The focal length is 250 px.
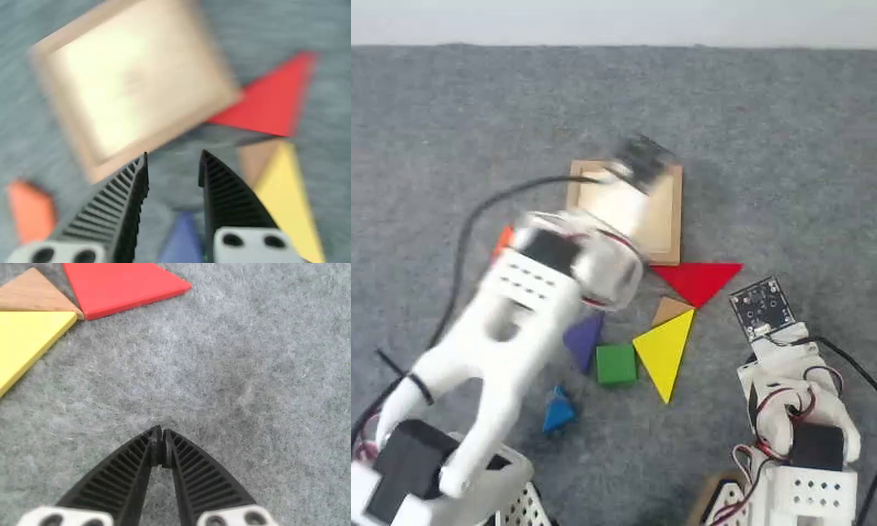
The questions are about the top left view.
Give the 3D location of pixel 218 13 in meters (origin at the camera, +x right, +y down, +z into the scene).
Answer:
(0.035, -0.094, 0.199)

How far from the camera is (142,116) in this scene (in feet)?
0.648

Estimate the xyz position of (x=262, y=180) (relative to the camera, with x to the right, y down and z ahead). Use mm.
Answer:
(64, 36, 181)

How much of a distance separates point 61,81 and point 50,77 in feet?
0.034

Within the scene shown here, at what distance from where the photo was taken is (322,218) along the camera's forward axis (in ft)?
0.608

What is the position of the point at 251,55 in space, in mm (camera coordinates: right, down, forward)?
(61, -60, 196)

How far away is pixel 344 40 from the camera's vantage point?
0.635 ft

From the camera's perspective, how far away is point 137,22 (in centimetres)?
20.2

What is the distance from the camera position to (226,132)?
7.59 inches

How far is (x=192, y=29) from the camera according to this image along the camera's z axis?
0.199 metres

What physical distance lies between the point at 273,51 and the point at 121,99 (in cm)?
12.6

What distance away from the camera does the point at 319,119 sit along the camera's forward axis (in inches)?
7.52

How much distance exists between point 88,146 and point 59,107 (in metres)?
0.040

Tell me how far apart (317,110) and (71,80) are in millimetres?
196

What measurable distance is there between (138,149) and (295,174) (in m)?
0.117

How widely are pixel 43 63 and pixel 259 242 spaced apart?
20.7 centimetres

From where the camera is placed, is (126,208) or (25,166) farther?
(25,166)

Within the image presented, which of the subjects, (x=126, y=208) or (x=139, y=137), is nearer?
(x=126, y=208)

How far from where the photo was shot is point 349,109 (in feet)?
0.624

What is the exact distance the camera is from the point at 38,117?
0.664 ft
